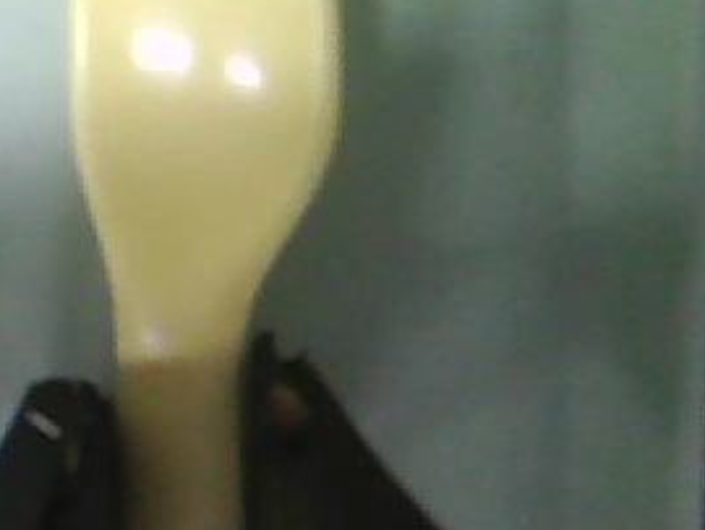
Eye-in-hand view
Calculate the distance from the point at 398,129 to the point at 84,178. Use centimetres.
Just about 3.0 centimetres.

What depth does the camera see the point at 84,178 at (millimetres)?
It's about 109 millimetres away.

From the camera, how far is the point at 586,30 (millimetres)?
About 119 millimetres.

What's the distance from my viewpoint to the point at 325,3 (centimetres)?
The camera is 10.8 centimetres from the point at 325,3.

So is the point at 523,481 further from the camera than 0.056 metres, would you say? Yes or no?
Yes

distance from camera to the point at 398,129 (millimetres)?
About 121 millimetres.

